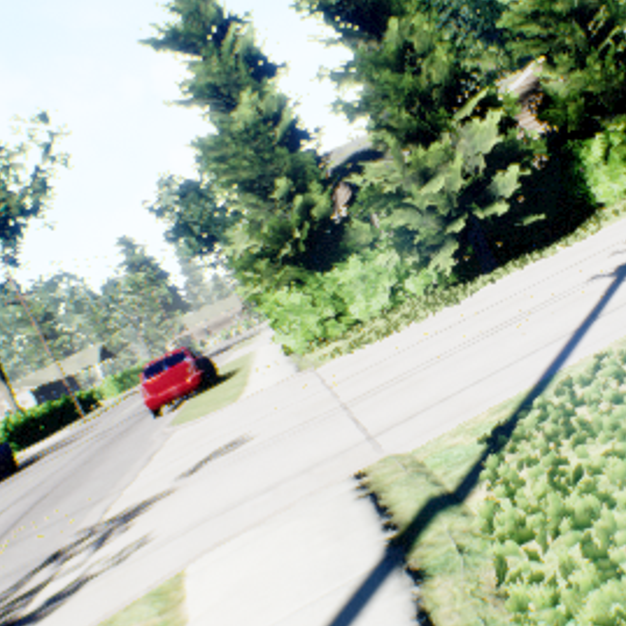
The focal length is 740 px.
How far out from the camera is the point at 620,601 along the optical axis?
103 inches

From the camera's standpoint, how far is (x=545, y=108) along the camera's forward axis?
78.2 feet

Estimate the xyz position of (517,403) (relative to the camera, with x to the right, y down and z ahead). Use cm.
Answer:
(169, 74, 591)

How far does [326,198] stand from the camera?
24.4m

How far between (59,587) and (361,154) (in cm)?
2486

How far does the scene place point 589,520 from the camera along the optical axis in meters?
3.28

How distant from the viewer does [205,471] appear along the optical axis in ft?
31.8

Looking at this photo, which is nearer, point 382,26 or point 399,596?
point 399,596

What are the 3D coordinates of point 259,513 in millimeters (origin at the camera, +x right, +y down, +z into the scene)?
(-378, 1649, 6494)

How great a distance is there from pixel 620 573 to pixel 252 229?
70.8ft

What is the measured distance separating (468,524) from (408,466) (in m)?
1.59

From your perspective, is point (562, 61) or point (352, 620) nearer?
point (352, 620)

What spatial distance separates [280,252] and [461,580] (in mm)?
21802

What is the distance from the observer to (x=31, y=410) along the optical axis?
52306 millimetres

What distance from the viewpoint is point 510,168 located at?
56.4 feet

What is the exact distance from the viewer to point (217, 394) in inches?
814

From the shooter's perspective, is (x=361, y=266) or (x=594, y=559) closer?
(x=594, y=559)

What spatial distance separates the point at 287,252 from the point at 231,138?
3999 mm

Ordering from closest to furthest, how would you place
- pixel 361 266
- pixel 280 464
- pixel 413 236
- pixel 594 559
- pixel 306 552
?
pixel 594 559
pixel 306 552
pixel 280 464
pixel 413 236
pixel 361 266

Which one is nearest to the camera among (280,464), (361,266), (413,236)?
(280,464)

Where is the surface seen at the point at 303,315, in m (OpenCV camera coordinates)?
(-0.09, 0.03, 21.96)

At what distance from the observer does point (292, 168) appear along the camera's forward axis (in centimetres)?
2391

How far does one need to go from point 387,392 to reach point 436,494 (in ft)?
15.6
